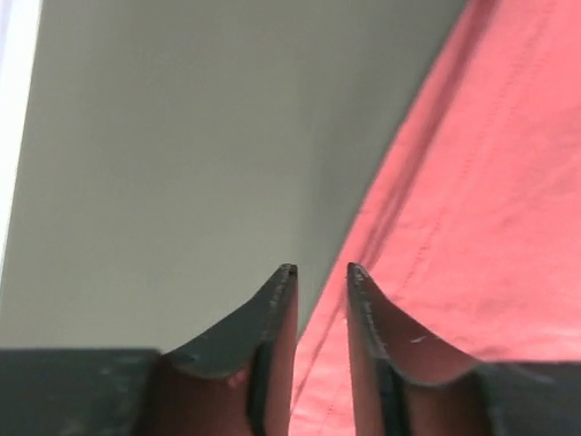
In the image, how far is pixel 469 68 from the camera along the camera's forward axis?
16.0cm

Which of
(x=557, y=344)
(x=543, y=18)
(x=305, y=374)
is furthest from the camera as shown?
(x=305, y=374)

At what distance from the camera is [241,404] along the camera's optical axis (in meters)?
0.053

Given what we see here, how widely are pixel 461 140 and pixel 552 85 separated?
36 mm

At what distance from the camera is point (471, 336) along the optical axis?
0.598 feet

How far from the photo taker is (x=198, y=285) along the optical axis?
21.8 centimetres

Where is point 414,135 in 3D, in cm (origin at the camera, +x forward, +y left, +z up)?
(17.1, -4.8, 3.2)

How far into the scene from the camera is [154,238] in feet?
0.720

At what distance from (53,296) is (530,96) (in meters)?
0.248

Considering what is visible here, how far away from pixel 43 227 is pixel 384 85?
0.612ft

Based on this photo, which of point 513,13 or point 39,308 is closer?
point 513,13

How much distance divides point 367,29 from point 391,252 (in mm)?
88

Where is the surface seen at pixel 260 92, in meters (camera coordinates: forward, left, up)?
(0.187, 0.012, 0.052)

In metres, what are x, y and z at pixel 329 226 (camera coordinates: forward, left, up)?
(0.191, -0.017, -0.003)

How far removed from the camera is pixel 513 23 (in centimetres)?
15.2

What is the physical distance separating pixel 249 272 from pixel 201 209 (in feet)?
0.117

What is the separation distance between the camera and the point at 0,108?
0.236 meters

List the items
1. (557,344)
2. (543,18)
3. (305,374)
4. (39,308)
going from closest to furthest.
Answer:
(543,18) < (557,344) < (305,374) < (39,308)

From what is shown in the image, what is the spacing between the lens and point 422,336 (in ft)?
0.281

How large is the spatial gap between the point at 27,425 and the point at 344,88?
0.534ft

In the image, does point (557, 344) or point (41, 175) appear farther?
point (41, 175)

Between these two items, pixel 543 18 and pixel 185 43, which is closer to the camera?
pixel 543 18

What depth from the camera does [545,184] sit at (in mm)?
161
